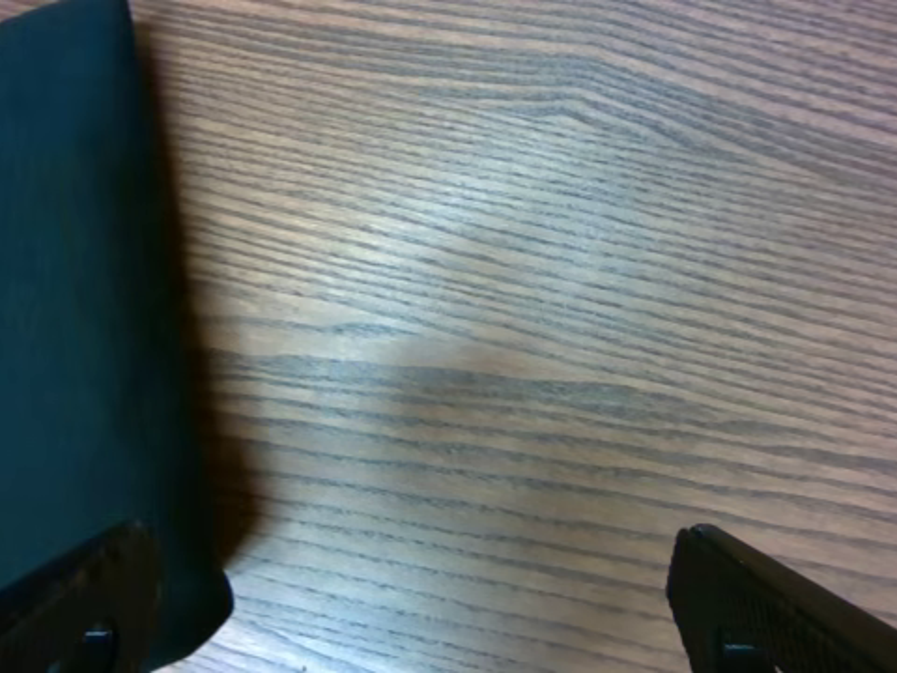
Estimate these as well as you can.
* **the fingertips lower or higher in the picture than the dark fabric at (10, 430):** lower
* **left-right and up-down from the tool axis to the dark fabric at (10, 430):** 13.8 cm to the left and 4.4 cm down
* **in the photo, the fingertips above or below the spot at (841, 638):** above
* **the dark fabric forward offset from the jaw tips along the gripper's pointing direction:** 10.0 cm
